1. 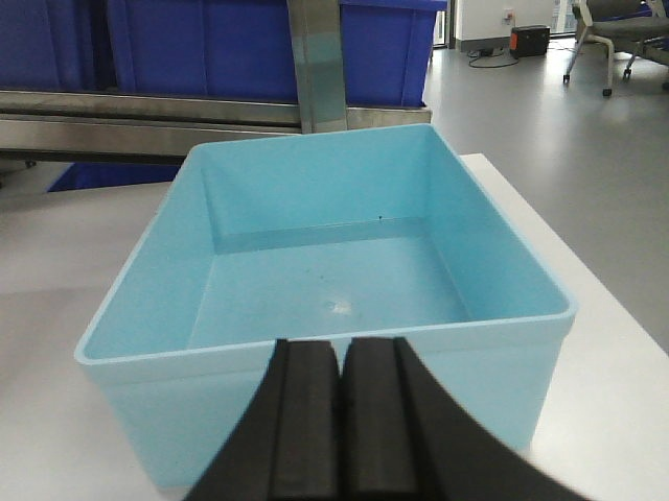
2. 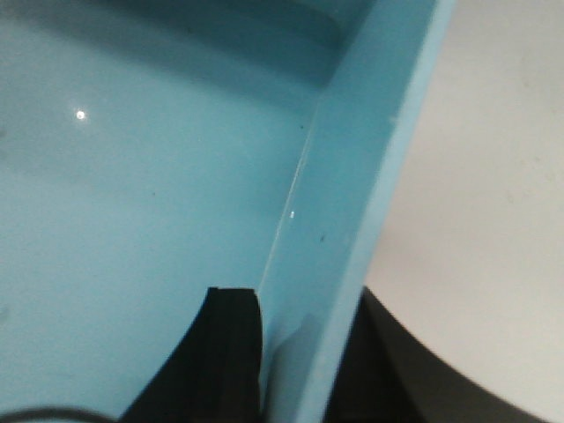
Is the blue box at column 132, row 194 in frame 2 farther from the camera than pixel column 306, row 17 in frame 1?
no
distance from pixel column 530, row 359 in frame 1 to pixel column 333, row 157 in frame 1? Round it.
30 cm
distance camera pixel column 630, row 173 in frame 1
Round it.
220 cm
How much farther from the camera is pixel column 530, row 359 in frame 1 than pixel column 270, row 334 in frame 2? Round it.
12 cm
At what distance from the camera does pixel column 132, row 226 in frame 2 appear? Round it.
18 cm
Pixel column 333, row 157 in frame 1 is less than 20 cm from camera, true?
no
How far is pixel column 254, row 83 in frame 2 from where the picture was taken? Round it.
19 cm
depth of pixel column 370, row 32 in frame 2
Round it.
14 cm
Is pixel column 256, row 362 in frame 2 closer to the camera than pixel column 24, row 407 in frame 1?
yes
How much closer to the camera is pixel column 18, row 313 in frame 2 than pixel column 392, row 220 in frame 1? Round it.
36 cm
